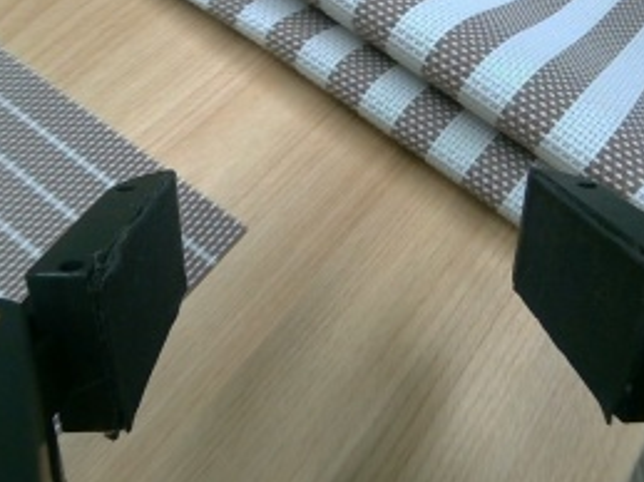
<question>What's the depth of the spot at pixel (331, 403) in this frame?
A: 5 in
B: 2 in
C: 20 in
D: 10 in</question>
<answer>A: 5 in</answer>
<question>If you stretched a string from the spot at pixel (331, 403) straight to the spot at pixel (640, 224), how long would it be?
A: 5 in
B: 8 in
C: 2 in
D: 3 in</question>
<answer>D: 3 in</answer>
<question>how far apart the spot at pixel (404, 200) and the spot at pixel (46, 279)
A: 2 in
B: 11 in
C: 6 in
D: 4 in</question>
<answer>D: 4 in</answer>
